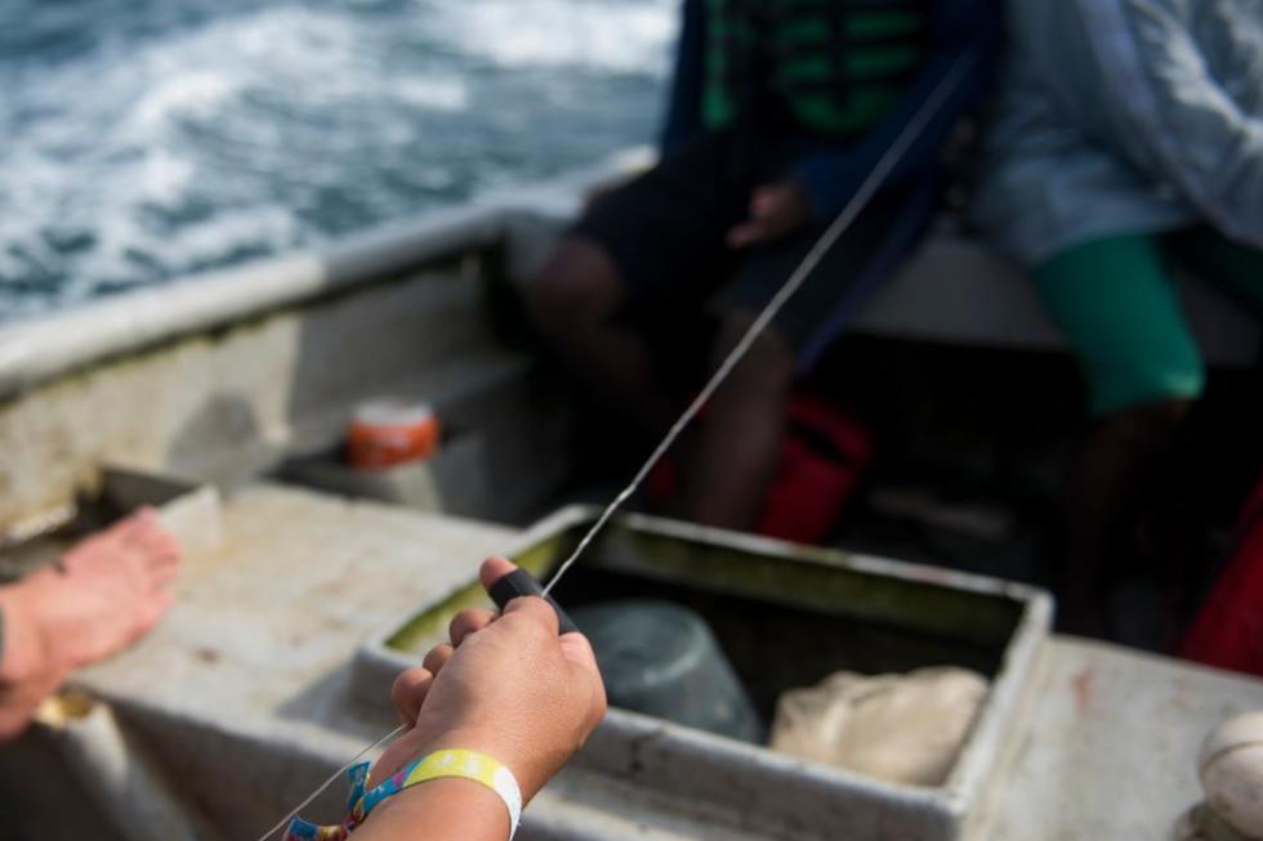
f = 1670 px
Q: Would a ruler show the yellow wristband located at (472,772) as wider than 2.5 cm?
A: Nope.
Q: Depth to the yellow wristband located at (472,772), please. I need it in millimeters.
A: 760 mm.
